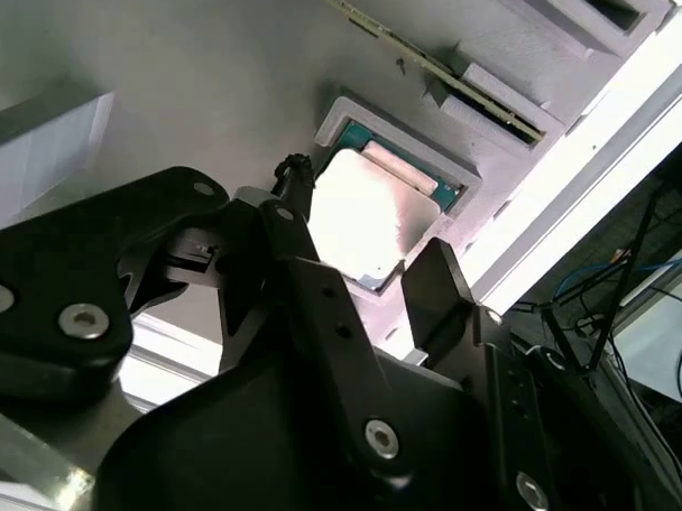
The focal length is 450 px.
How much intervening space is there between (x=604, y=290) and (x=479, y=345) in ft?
4.014

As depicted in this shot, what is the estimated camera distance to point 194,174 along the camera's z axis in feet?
0.362

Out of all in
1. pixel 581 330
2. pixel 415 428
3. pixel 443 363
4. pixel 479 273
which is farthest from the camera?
pixel 581 330

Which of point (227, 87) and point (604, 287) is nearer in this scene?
point (227, 87)

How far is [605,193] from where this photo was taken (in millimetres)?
173

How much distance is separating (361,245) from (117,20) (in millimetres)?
110

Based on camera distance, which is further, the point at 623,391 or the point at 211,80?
the point at 623,391

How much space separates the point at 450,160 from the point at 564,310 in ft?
4.001

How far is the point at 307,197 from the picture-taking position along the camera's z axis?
0.432 ft

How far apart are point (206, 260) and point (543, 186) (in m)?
0.133

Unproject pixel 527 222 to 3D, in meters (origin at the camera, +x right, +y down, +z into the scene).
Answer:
(0.076, -0.014, 0.182)

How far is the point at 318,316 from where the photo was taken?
8.1 cm

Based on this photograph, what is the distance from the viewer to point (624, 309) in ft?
3.760

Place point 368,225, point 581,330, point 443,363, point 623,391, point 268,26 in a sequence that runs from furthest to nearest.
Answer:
1. point 581,330
2. point 623,391
3. point 368,225
4. point 268,26
5. point 443,363

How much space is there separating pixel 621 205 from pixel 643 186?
62 mm

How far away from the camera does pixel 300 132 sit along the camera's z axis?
157mm

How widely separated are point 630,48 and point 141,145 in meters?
0.157

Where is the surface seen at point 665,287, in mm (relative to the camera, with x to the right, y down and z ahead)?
(777, 76, 1060)

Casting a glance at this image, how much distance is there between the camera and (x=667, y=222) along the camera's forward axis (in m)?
1.094

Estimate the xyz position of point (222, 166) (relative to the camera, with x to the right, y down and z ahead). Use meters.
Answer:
(-0.044, -0.033, 0.165)

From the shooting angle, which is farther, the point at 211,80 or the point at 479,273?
the point at 479,273

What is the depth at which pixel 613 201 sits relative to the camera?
17.5cm

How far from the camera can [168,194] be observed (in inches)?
3.90
